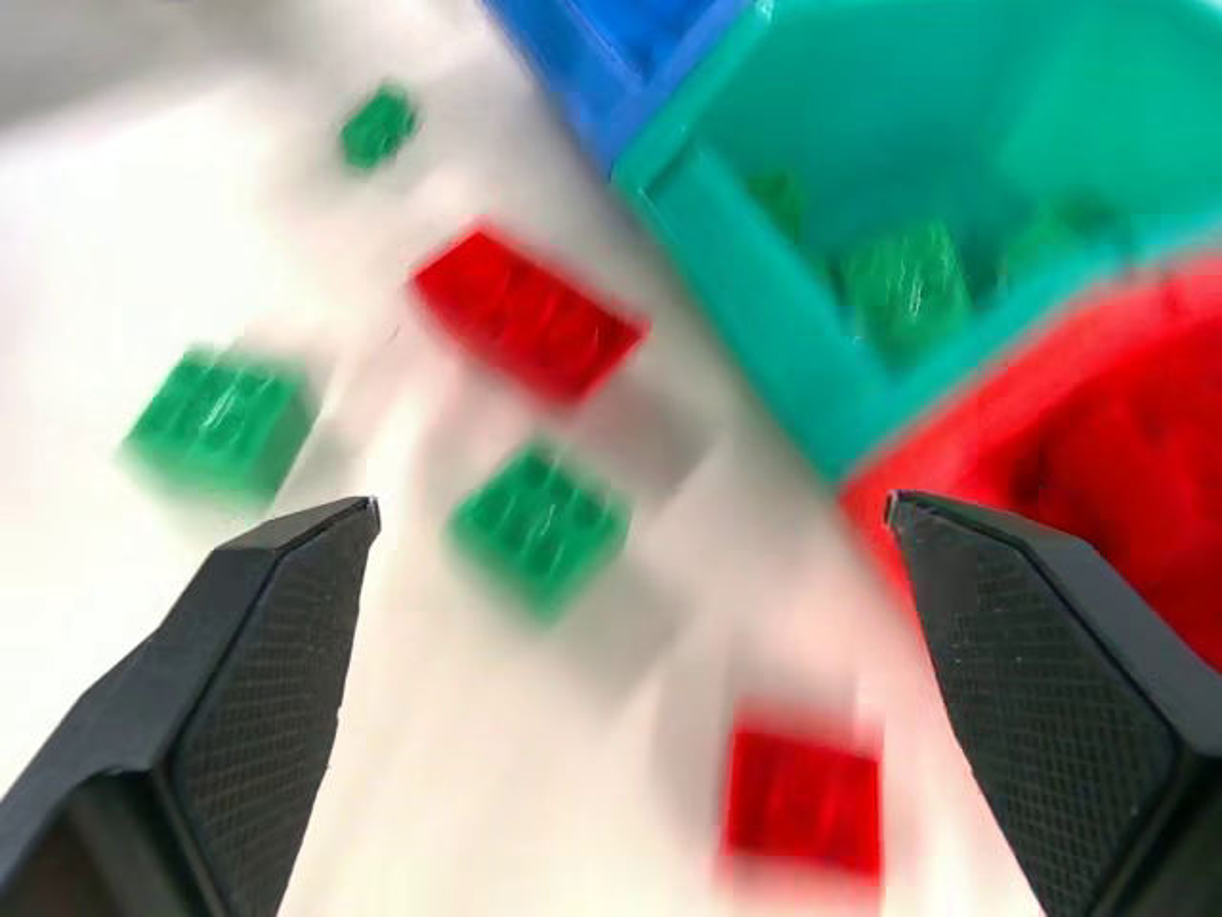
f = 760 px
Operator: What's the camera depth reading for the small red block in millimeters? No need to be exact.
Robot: 161 millimeters.
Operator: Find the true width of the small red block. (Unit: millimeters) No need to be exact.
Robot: 33 millimeters.
